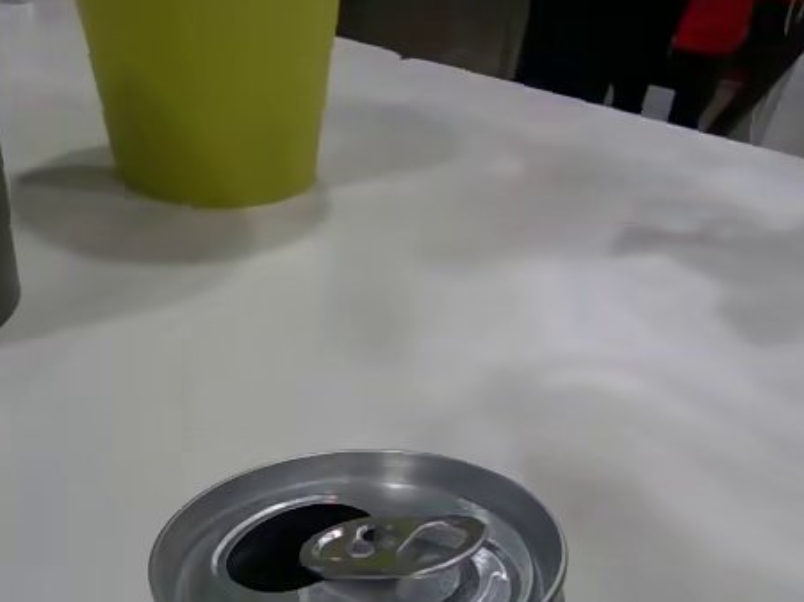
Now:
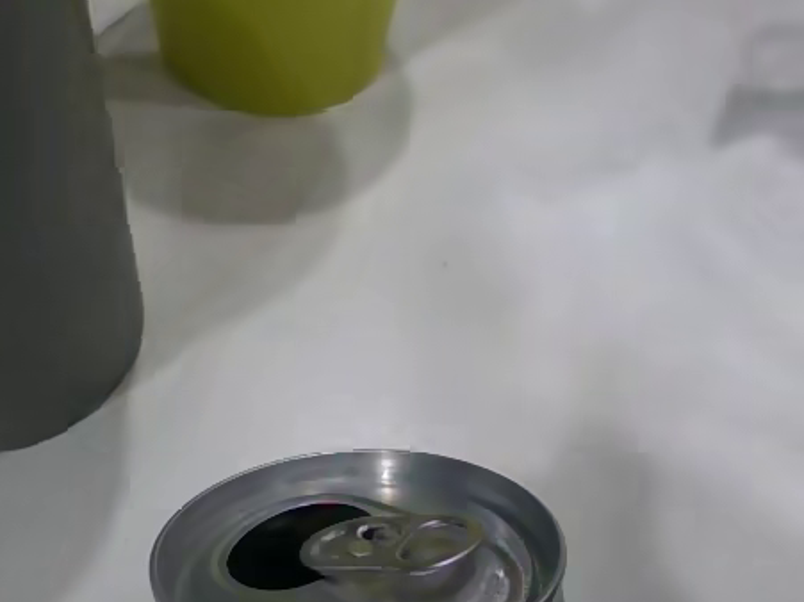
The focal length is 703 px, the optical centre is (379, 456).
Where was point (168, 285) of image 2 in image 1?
[55, 294]
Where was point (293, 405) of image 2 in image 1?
[144, 382]
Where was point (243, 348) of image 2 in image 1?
[110, 339]
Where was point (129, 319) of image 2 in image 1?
out of view
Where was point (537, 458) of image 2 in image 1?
[403, 446]
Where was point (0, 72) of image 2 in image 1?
out of view
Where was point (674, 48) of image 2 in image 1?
[576, 203]
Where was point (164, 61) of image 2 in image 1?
[117, 172]
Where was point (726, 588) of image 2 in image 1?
[621, 581]
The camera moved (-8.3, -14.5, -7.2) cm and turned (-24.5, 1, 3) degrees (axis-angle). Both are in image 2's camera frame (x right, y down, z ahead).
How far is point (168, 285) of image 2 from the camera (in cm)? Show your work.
In image 1: (55, 294)
Lens distortion: small
Corrected for the turn = (55, 294) rotated by (24.5, -1, -3) degrees = (-53, -62)
Shift in y = -62 - 285 = -347 px
Pixels from centre = -62 - 456 = -518 px
Depth = (focal length · move down - pixels from centre · move ahead) / shift = (703 · (-14.5) - (-518) · (-7.2)) / (-347) = (-10193.5 - 3729.6) / (-347) = -13923.1 / (-347) = 40.1 cm
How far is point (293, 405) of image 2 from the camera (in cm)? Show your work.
In image 1: (144, 382)
Lens distortion: small
Corrected for the turn = (144, 382) rotated by (24.5, -1, -3) degrees = (81, 56)
Shift in y = 56 - 405 = -349 px
Pixels from centre = 56 - 456 = -400 px
Depth = (focal length · move down - pixels from centre · move ahead) / shift = (703 · (-14.5) - (-400) · (-7.2)) / (-349) = (-10193.5 - 2880) / (-349) = -13073.5 / (-349) = 37.5 cm
